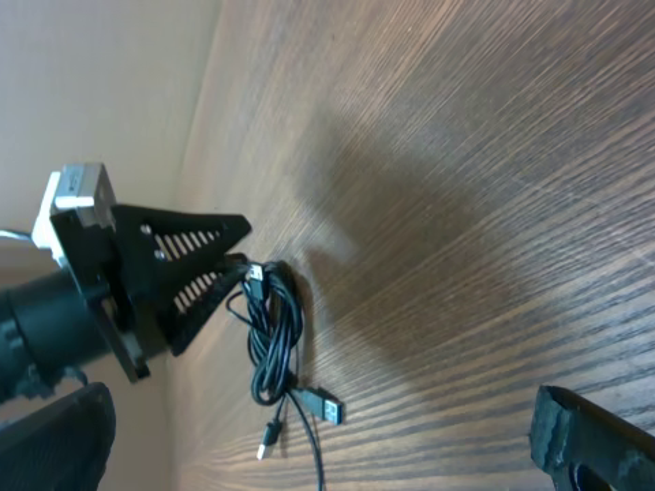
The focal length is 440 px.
camera to the surface at [202, 66] distance pls

about 0.657 m

Work out how far the surface at [527, 345] is from the surface at [577, 57].

about 0.092 m

The surface at [527, 345] closer than 0.2 m to the lens? (Y/N)

Y

Give me the range from the camera to the surface at [606, 171].

about 0.125 m

How much larger is the depth of the surface at [172, 366] than that of the surface at [577, 57]?

about 0.739 m

Range to the surface at [202, 461]?

about 0.604 m

